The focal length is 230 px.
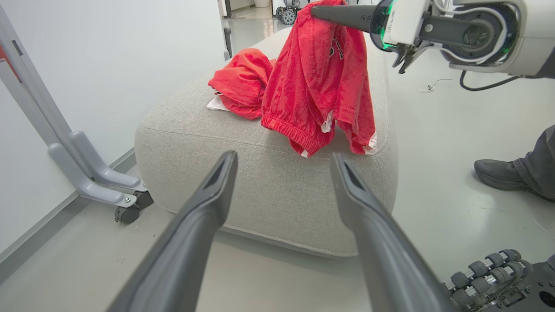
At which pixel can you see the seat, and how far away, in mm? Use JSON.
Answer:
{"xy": [267, 191], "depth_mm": 414}

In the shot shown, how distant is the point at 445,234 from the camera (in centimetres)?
60.0

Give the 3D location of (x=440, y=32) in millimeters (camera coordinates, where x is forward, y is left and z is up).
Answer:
(202, -148, 112)

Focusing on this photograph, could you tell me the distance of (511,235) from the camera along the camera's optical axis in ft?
1.91

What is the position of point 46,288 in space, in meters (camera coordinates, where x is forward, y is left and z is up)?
(0.537, 0.559, -0.323)

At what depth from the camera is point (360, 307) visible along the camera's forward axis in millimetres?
490

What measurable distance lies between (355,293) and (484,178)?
22.64 inches

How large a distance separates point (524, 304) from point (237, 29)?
3.68 metres

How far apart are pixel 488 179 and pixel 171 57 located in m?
1.25

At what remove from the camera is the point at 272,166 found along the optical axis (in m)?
0.40

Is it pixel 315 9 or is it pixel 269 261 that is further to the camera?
pixel 269 261

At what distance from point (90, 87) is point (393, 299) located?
0.90m

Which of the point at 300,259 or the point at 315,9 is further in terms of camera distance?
the point at 300,259

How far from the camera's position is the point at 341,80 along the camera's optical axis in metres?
0.28

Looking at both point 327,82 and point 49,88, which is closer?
point 327,82

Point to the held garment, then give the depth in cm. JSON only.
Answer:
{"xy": [320, 77], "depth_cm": 28.3}

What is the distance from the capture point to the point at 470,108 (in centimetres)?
111.0

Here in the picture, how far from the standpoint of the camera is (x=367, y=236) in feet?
0.24

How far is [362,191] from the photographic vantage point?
0.280ft
